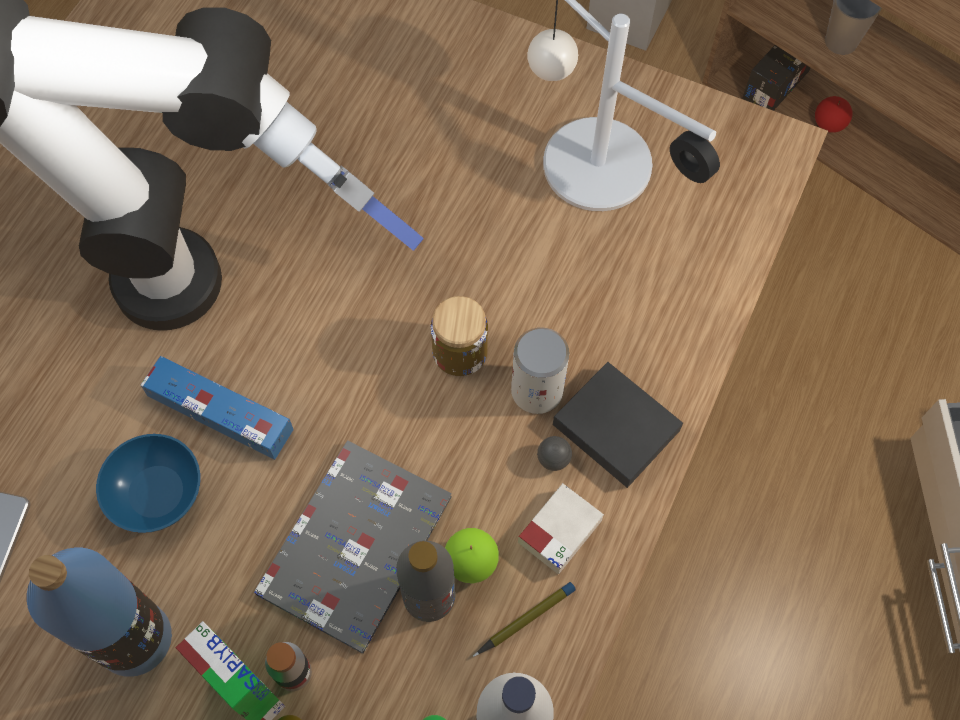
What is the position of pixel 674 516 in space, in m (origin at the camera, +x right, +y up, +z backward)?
(0.346, -0.279, -2.090)

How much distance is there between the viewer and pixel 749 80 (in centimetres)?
239.5

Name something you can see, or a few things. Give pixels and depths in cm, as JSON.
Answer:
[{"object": "bottle", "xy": [97, 611], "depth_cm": 114.2}]

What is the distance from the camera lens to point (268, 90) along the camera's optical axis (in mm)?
1317

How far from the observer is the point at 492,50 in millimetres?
1731

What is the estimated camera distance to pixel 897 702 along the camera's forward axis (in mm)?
1957

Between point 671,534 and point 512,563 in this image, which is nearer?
point 512,563

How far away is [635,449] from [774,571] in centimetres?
73.7

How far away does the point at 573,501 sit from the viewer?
1414 millimetres

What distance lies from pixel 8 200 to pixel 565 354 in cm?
81.5

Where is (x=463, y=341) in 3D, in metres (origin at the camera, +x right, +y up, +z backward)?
(-0.020, 0.022, -1.424)

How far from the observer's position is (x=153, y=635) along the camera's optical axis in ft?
4.265

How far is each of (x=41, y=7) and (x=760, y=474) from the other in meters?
1.818

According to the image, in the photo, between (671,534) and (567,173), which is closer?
(567,173)

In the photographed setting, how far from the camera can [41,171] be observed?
1.256m

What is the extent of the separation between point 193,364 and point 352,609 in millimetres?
390

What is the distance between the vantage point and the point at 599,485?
1.451 meters

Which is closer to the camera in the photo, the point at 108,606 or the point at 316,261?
the point at 108,606
